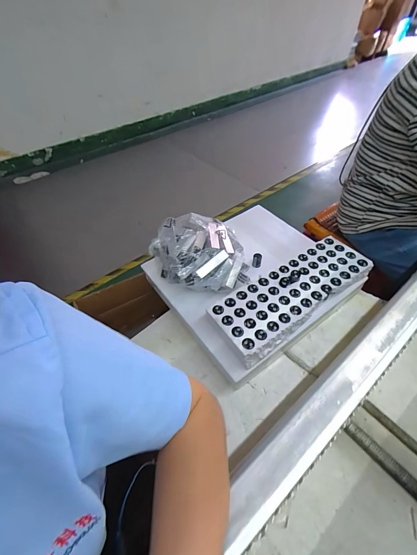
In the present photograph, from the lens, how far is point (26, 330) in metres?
0.150

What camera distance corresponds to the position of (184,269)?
605 millimetres

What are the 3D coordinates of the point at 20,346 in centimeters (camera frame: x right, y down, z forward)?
(-9.7, 3.6, 14.2)

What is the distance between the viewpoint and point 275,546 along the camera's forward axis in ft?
1.071

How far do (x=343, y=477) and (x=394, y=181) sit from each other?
2.383 ft

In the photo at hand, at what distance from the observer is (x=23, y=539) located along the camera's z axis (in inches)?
6.52

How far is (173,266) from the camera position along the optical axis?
60.5 centimetres

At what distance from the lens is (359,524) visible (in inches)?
13.40

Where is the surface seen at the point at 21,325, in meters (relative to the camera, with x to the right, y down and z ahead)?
(-0.103, 0.027, 0.151)

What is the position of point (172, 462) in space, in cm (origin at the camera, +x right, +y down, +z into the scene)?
(-3.2, 16.6, 24.7)

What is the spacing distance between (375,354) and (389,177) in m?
0.600

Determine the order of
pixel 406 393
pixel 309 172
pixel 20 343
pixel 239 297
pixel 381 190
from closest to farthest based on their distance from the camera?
pixel 20 343 < pixel 406 393 < pixel 239 297 < pixel 381 190 < pixel 309 172

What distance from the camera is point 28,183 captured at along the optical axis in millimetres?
2412

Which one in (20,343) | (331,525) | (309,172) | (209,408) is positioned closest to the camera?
(20,343)

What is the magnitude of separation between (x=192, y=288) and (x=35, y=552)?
512 mm

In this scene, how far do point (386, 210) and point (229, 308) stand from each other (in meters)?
0.587

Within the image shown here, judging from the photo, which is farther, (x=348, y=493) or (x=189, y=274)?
(x=189, y=274)

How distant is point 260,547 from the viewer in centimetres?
32.4

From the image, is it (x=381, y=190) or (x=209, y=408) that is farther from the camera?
(x=381, y=190)

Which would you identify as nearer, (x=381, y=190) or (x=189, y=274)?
(x=189, y=274)

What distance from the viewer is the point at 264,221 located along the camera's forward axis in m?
0.801

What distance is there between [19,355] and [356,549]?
1.427ft

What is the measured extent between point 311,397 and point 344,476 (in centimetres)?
14.6
